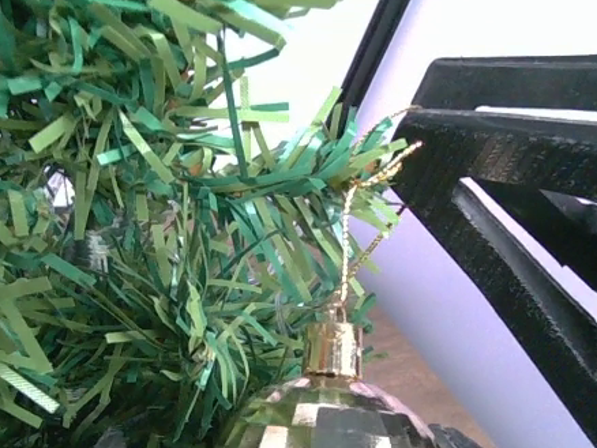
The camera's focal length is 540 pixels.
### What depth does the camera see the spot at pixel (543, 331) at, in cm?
The depth is 10.7 centimetres.

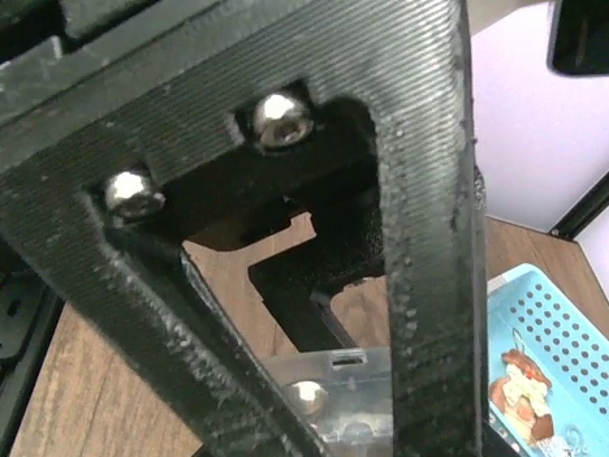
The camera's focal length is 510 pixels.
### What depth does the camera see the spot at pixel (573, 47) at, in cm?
The depth is 10.1 centimetres.

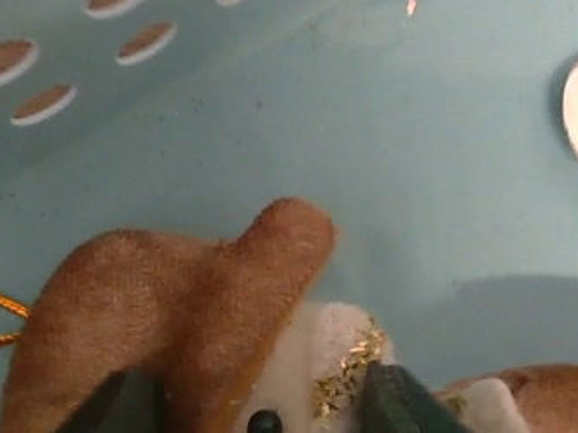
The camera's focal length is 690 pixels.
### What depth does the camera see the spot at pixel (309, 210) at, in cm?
The depth is 10.2 centimetres.

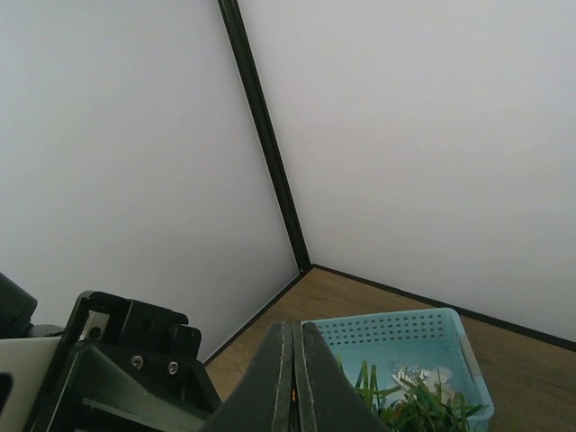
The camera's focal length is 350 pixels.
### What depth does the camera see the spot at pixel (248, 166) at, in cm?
The depth is 86.4 centimetres.

